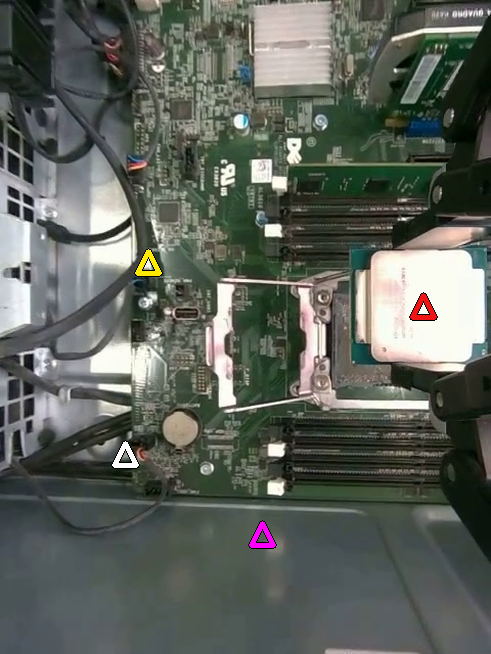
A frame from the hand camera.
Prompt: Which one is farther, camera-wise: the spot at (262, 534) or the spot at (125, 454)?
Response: The farther one is the spot at (125, 454).

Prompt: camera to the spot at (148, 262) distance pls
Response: That's 232 millimetres.

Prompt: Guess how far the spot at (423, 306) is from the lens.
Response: Maybe 154 millimetres.

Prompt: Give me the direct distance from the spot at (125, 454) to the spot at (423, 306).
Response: The distance is about 195 millimetres.

